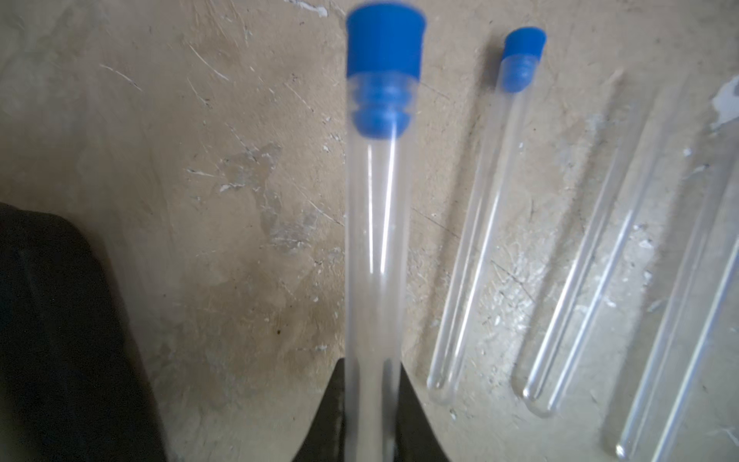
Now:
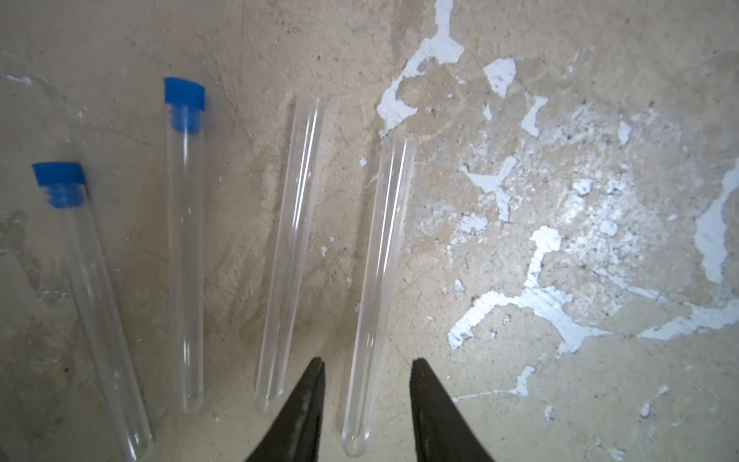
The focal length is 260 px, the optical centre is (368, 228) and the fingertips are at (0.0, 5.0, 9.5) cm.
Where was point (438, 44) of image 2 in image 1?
out of view
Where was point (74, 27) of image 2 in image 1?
out of view
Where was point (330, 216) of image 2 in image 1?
[639, 203]
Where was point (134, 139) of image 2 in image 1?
[432, 89]
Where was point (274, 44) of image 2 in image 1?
[611, 20]
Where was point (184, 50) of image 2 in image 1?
[510, 9]
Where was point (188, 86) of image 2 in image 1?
[540, 39]
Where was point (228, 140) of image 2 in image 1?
[540, 107]
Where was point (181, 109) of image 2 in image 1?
[528, 61]
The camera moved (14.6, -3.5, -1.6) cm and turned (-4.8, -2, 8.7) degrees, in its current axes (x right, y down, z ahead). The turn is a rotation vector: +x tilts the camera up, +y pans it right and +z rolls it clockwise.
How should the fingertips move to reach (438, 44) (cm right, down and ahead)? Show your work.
Match in image 1: out of view, so can't triangulate
Depth ≈ 11.7 cm
Right of the camera ≈ 3.1 cm
Down from the camera ≈ -7.7 cm
From the fingertips = (right, down, depth) − fingertips = (3.1, -7.7, 11.7) − (0.0, 5.0, 9.5) = (3.1, -12.7, 2.2) cm
Would the fingertips close on that exact spot? no
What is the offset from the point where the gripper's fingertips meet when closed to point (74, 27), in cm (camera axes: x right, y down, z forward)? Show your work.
Match in image 1: out of view, so can't triangulate
Depth ≈ 13.1 cm
Right of the camera ≈ -14.9 cm
Down from the camera ≈ -9.5 cm
From the fingertips = (right, down, depth) − fingertips = (-14.9, -9.5, 13.1) − (0.0, 5.0, 9.5) = (-14.9, -14.5, 3.6) cm
Would the fingertips close on that exact spot? no
